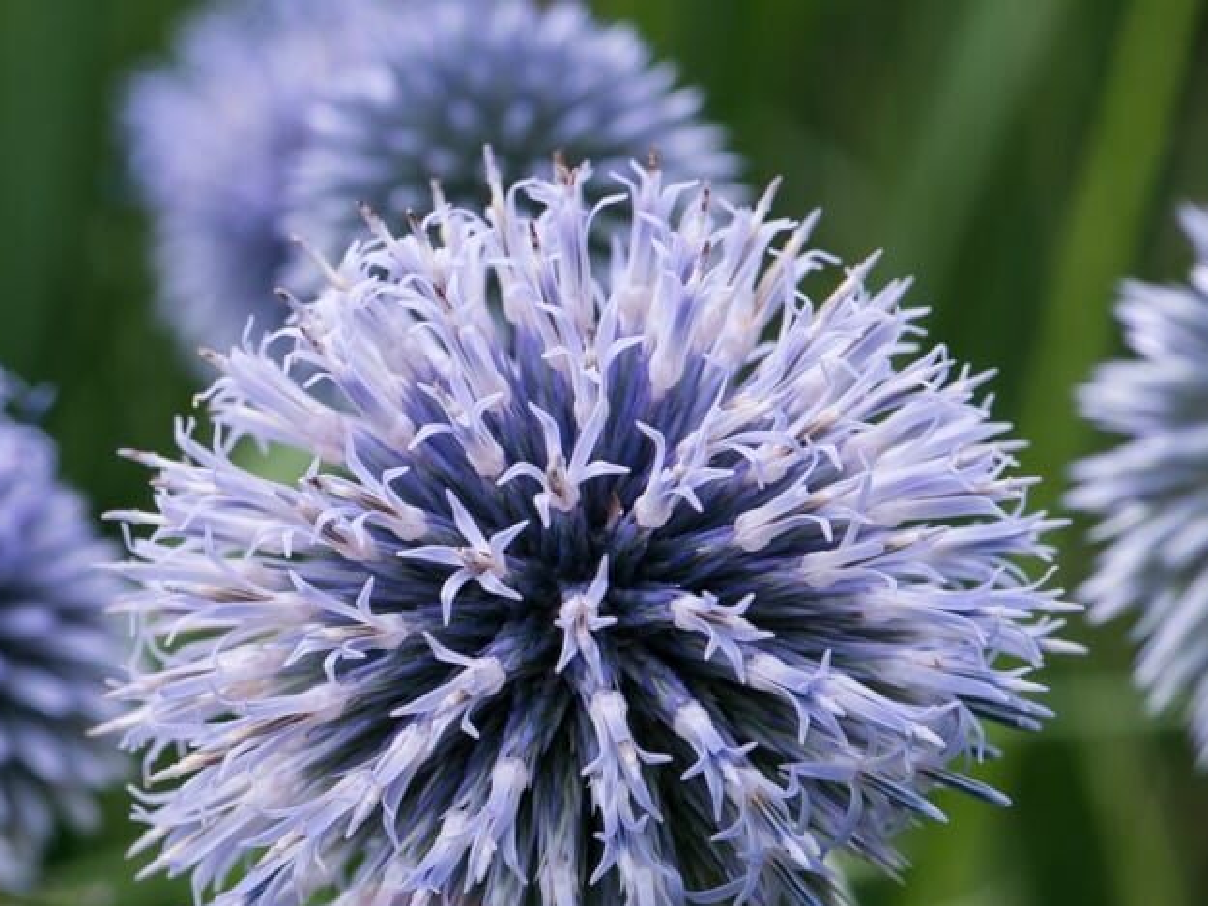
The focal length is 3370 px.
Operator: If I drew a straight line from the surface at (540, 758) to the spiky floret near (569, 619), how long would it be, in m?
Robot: 0.008 metres
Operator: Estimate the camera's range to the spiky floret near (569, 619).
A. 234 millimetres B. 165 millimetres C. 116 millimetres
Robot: B
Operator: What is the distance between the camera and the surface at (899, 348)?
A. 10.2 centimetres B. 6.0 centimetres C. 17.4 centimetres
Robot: C
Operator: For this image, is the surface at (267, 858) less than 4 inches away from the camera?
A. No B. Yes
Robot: A
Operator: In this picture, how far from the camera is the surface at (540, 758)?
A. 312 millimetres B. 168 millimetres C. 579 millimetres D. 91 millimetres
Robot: B
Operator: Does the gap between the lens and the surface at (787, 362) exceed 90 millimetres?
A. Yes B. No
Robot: A
